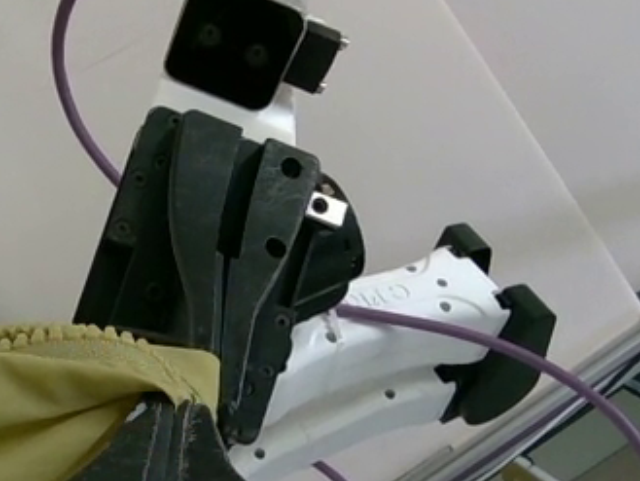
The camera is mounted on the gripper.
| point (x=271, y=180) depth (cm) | 25.5 |
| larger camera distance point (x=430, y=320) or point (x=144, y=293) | point (x=430, y=320) |
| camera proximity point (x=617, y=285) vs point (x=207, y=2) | point (x=207, y=2) |
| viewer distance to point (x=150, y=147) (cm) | 25.7 |
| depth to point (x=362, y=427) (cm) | 50.9 |
